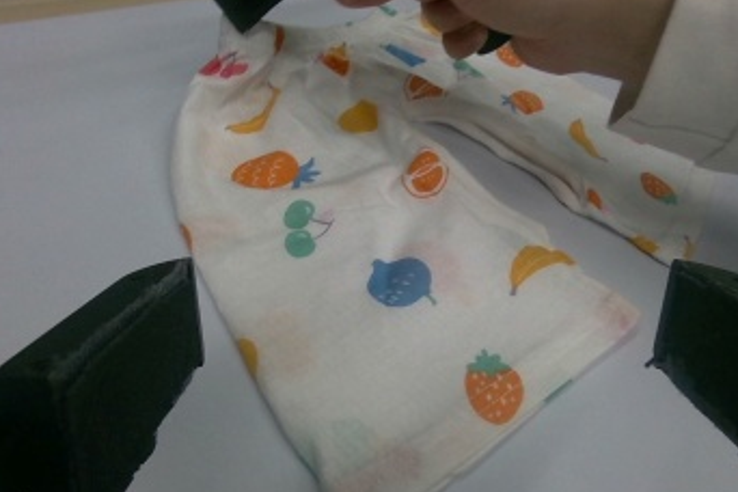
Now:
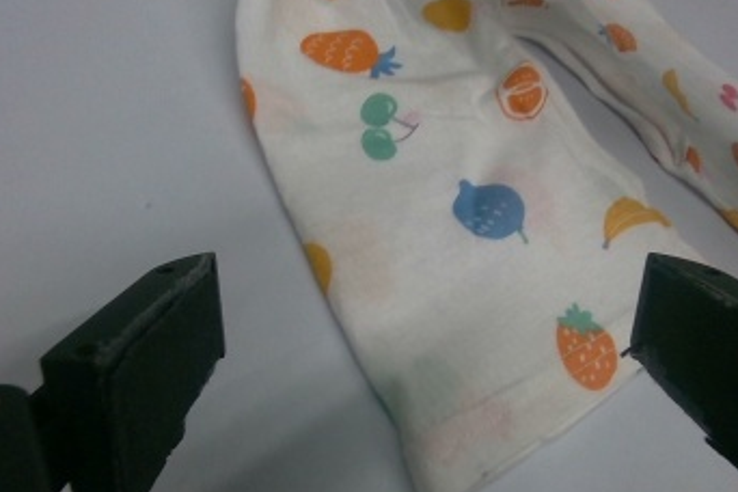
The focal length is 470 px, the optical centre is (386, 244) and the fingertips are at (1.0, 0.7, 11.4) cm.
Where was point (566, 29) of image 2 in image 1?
[467, 108]
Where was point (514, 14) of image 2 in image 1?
[418, 106]
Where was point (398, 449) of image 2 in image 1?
out of view
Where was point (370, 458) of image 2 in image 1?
out of view
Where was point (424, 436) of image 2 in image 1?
[336, 486]
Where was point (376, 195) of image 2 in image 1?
[298, 287]
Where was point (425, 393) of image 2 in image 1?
[340, 449]
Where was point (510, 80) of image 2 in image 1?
[412, 166]
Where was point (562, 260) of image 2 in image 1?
[470, 313]
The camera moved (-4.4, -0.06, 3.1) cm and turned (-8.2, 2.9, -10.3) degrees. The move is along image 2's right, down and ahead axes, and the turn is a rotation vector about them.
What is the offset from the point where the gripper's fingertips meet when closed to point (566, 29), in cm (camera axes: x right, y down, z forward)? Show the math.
In image 1: (467, 108)
Lens distortion: small
With the camera's turn undone = (467, 108) rotated by (8.2, -2.9, 10.3) degrees = (476, 49)
Shift in x = 476 - 566 = -90 px
Pixels from centre = 476 - 386 = 90 px
Depth = (focal length * move right - pixels from centre * move ahead) / shift = (470 * (-4.4) - 90 * 3.1) / (-90) = (-2068 - 279) / (-90) = -2347 / (-90) = 26.1 cm
Right of the camera ≈ 10.1 cm
Down from the camera ≈ -12.1 cm
Offset = (right, down, depth) - fingertips = (10.1, -12.1, 26.1) - (1.0, 0.7, 11.4) = (9.1, -12.8, 14.7) cm
If I closed now, would that point be between the fingertips? no
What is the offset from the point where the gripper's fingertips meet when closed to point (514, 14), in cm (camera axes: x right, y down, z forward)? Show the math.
In image 1: (418, 106)
Lens distortion: small
With the camera's turn undone = (418, 106) rotated by (8.2, -2.9, 10.3) degrees = (427, 37)
Shift in x = 427 - 514 = -87 px
Pixels from centre = 427 - 386 = 41 px
Depth = (focal length * move right - pixels from centre * move ahead) / shift = (470 * (-4.4) - 41 * 3.1) / (-87) = (-2068 - 127.1) / (-87) = -2195.1 / (-87) = 25.2 cm
Right of the camera ≈ 7.0 cm
Down from the camera ≈ -12.5 cm
Offset = (right, down, depth) - fingertips = (7.0, -12.5, 25.2) - (1.0, 0.7, 11.4) = (6.0, -13.2, 13.8) cm
If I closed now, would that point be between the fingertips? no
